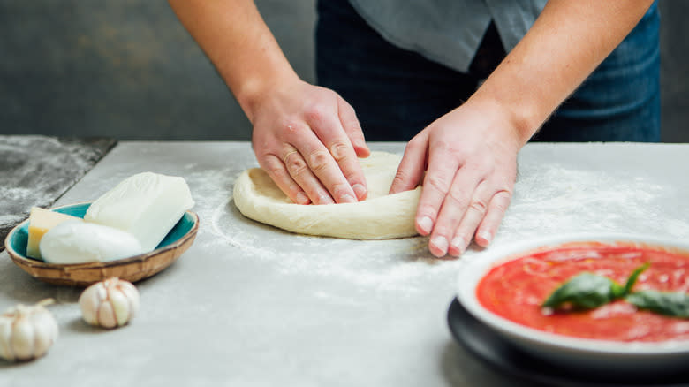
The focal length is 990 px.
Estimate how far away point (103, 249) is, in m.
0.922
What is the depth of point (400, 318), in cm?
90.9
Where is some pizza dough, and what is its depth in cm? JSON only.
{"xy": [335, 216], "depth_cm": 107.7}
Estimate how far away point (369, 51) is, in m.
1.490
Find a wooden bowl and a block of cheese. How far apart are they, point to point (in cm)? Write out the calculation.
Wooden bowl: pixel (105, 268), depth ≈ 91.7 cm
Block of cheese: pixel (143, 207), depth ≈ 95.7 cm
Gap in the image plane ≈ 6.2 cm
Depth gap = 95.7 − 91.7 = 4.0 cm
Distance = √(gap in the image plane² + depth gap²) = √(6.2² + 4.0²) = 7.4 cm
